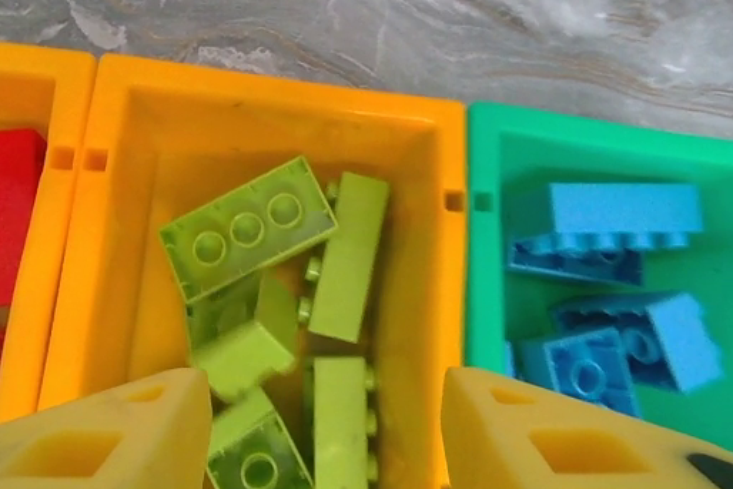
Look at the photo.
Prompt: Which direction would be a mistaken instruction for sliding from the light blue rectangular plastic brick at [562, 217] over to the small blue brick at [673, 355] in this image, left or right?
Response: Left.

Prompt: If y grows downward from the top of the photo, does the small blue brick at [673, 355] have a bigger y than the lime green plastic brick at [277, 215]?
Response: Yes.

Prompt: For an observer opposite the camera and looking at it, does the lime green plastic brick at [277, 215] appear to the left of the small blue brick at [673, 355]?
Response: No.

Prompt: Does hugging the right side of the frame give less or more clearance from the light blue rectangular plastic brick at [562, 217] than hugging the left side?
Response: Less.

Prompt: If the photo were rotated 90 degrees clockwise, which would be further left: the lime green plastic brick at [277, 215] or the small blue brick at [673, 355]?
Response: The small blue brick.

